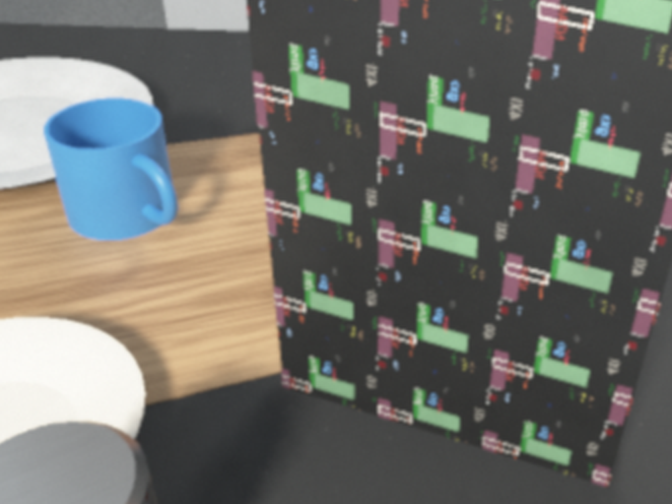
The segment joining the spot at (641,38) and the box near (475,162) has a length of 9.7 centimeters.
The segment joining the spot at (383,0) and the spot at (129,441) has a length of 21.1 centimeters.
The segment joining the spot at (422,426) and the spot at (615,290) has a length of 17.0 centimeters.
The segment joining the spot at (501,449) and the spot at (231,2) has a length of 159.2 centimeters.
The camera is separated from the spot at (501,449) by 46.5 centimeters.
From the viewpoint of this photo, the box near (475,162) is 35.4 centimeters away.
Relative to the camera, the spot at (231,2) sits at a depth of 186.4 centimeters.
